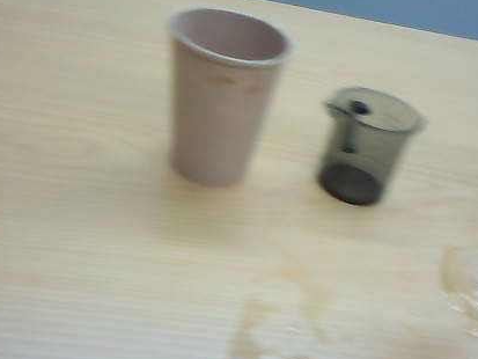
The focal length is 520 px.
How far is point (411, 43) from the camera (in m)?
0.656
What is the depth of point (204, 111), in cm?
30.0
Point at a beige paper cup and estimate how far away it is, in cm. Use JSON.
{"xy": [217, 82], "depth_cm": 28.4}
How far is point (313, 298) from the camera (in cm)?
28.1
